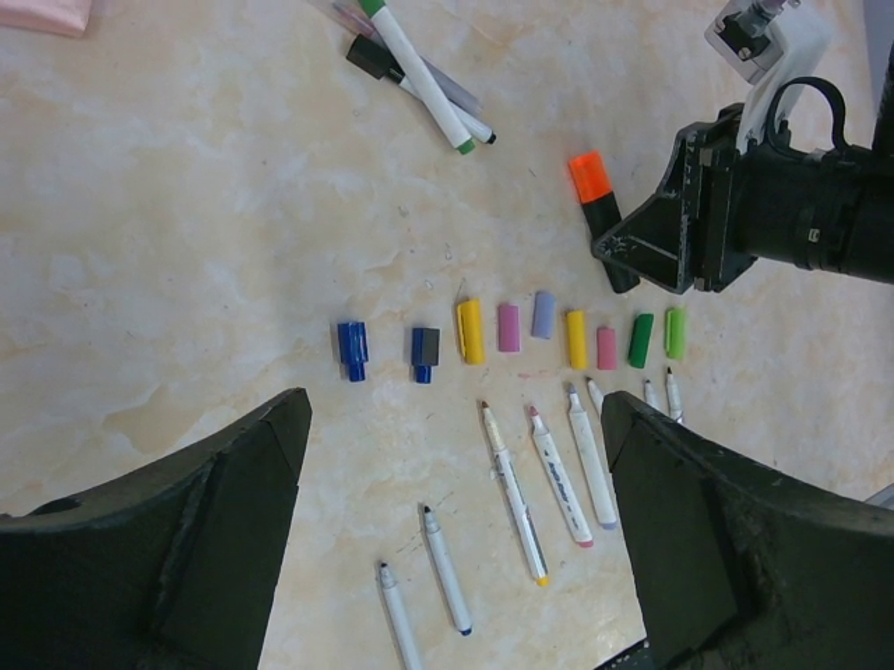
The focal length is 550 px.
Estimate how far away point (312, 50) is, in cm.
30.6
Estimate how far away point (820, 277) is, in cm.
56.0
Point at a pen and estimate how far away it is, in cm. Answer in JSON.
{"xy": [500, 454], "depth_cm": 35.2}
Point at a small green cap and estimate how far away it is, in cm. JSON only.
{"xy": [637, 352], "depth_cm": 41.2}
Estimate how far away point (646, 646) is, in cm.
41.9
